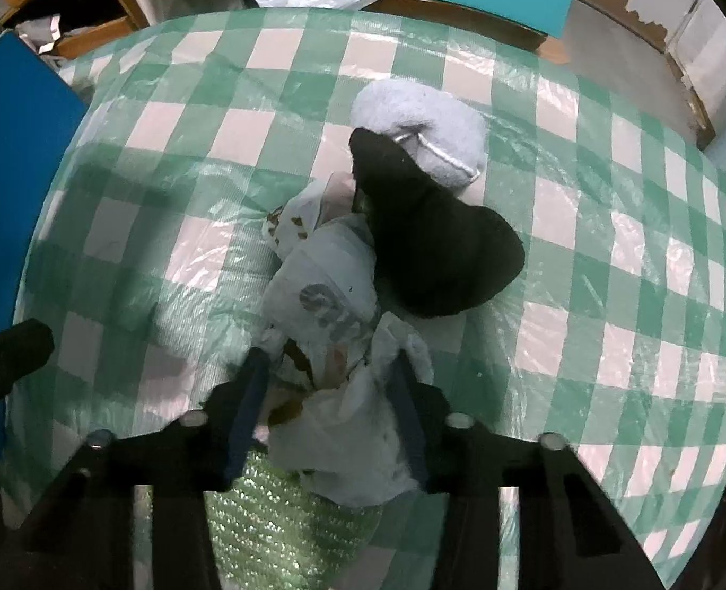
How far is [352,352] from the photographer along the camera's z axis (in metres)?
0.108

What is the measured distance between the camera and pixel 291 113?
0.511 ft

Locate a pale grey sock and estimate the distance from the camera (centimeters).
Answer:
(419, 130), 10.7 centimeters

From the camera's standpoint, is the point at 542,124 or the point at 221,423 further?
the point at 542,124

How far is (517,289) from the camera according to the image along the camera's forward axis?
0.498 feet

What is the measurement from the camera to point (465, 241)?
0.116m

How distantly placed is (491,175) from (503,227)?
0.043 meters

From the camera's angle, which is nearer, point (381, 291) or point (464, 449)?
point (464, 449)

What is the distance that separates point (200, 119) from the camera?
152 mm

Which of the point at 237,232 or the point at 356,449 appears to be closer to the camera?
the point at 356,449

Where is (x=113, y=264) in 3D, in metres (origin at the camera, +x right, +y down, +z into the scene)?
(-0.133, -0.015, 0.138)

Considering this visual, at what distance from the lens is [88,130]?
0.474 ft

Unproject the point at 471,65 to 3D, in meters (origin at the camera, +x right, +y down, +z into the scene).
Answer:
(0.069, -0.133, 0.151)

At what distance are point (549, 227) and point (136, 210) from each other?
0.225 metres

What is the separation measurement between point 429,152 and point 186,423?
11.7 centimetres

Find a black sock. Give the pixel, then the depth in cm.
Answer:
(430, 246), 11.2 cm

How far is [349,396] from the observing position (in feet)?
0.331

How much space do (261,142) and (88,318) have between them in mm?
138

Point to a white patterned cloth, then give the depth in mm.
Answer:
(335,315), 105 mm

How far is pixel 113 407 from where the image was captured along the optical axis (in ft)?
0.425
